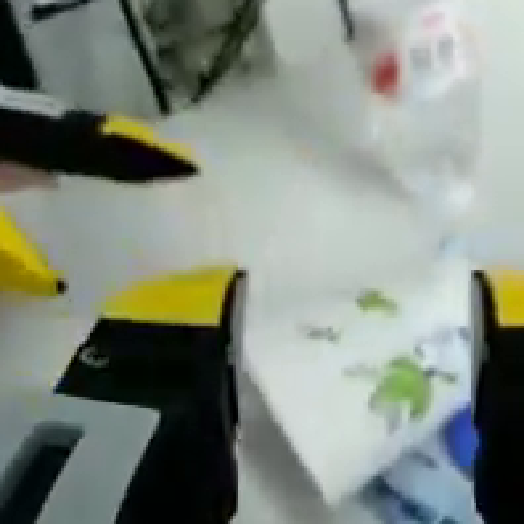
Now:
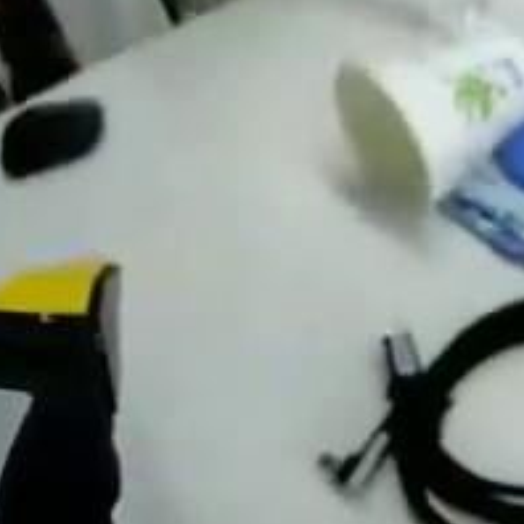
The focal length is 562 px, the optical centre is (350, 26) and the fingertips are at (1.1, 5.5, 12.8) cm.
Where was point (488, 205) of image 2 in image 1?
[421, 501]
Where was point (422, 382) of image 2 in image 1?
out of view
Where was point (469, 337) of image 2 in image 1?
out of view
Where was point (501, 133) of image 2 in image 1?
[447, 416]
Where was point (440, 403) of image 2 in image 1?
out of view
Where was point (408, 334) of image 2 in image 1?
out of view
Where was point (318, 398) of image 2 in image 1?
out of view
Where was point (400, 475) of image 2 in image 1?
out of view
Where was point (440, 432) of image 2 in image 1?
out of view
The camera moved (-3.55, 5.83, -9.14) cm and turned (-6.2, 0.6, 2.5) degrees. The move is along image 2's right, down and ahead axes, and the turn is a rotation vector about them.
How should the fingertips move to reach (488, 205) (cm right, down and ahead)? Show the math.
Same point in image 1: (421, 501)
Lens distortion: too large to triangulate
Depth by eye ≈ 24.3 cm
Right of the camera ≈ 6.3 cm
Down from the camera ≈ 8.2 cm
Offset = (right, down, depth) - fingertips = (6.3, 8.2, 24.3) - (1.1, 5.5, 12.8) = (5.2, 2.7, 11.5) cm
Is that point where the fingertips would close? no
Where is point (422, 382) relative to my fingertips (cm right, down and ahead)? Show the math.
Same point in image 1: out of view, so can't triangulate
Depth by eye ≈ 16.4 cm
Right of the camera ≈ 2.5 cm
Down from the camera ≈ 12.3 cm
Offset = (right, down, depth) - fingertips = (2.5, 12.3, 16.4) - (1.1, 5.5, 12.8) = (1.4, 6.8, 3.6) cm
Is that point where the fingertips would close? no
